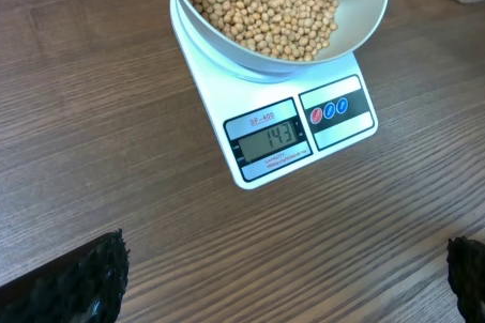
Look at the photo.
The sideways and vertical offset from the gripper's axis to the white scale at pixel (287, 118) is 0.7 cm left and 5.3 cm down.
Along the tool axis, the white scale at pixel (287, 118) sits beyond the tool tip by 21.1 cm.
